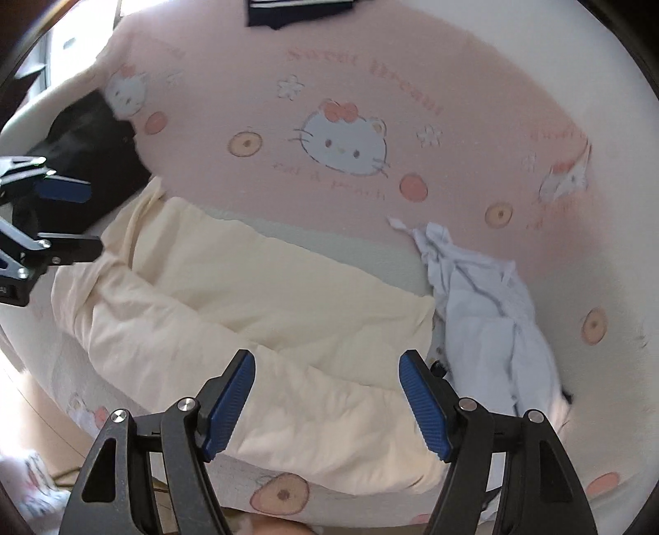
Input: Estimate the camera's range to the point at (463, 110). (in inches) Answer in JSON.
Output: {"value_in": 14.7}
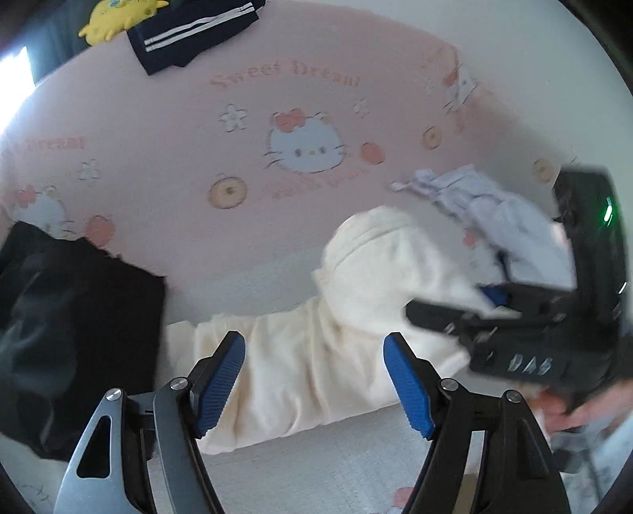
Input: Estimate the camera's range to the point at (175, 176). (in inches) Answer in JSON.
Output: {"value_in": 14.9}
